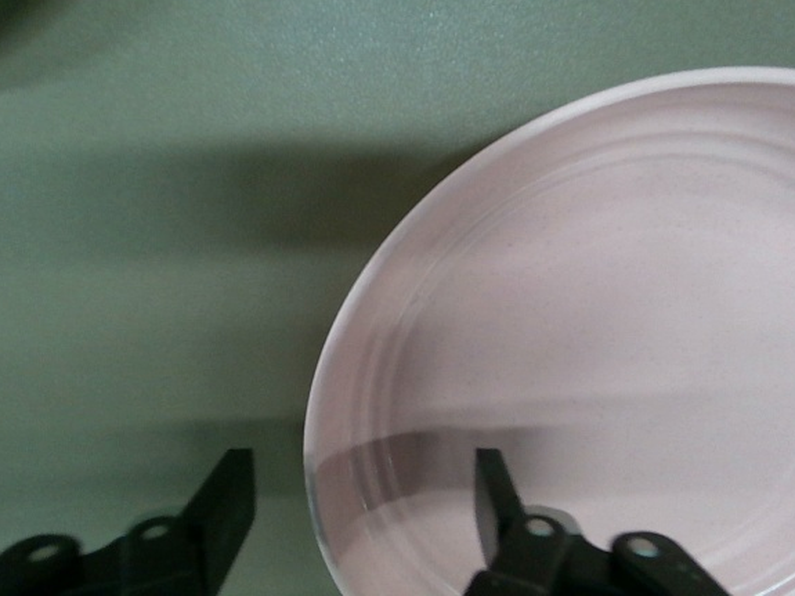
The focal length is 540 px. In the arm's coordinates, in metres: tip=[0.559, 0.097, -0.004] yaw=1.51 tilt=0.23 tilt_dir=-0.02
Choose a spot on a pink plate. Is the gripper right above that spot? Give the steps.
Pink plate: pixel (603, 306)
Going straight down, the gripper lands at: (363, 472)
Error right in the picture ~ 0.070 m
Error up in the picture ~ 0.052 m
Picture right, in the arm's axes = (cos(yaw), sin(yaw)) = (cos(1.51), sin(1.51)) = (0.061, 0.998)
Picture up, in the arm's axes = (-sin(yaw), cos(yaw)) = (-0.998, 0.061)
Move = error right * picture right + error up * picture up = 0.070 * (0.061, 0.998) + 0.052 * (-0.998, 0.061) = (-0.048, 0.073) m
Target = tip + move = (0.559, 0.097) + (-0.048, 0.073) = (0.511, 0.170) m
Distance to move = sqrt((-0.048)**2 + 0.073**2) = 0.087 m
Lined up (within 0.02 m)? 0.087 >= 0.02, so no
